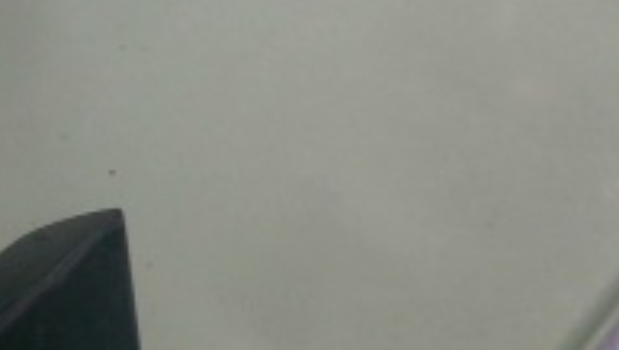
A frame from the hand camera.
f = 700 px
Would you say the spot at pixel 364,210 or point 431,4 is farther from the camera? Point 431,4
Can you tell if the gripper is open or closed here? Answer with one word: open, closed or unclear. Unclear
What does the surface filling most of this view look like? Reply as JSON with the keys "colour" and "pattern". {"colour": "grey", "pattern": "plain with a few small specks"}
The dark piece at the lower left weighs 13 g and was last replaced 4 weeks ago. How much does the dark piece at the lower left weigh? 13 g
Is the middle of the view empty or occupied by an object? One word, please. Empty
